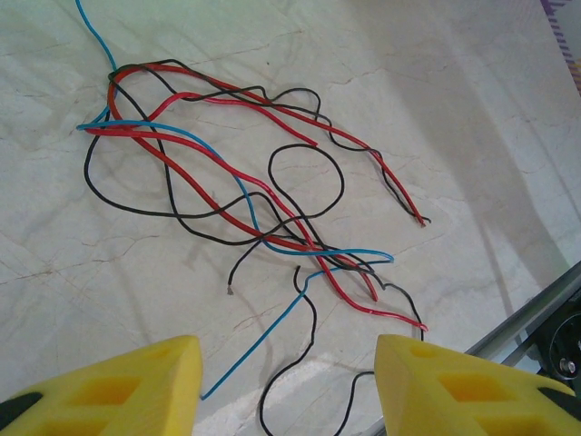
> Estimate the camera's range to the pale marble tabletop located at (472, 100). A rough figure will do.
37 centimeters
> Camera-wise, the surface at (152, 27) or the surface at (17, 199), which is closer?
the surface at (17, 199)
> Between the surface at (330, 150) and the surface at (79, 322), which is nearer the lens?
the surface at (79, 322)
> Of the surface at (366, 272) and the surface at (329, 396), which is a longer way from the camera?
the surface at (366, 272)
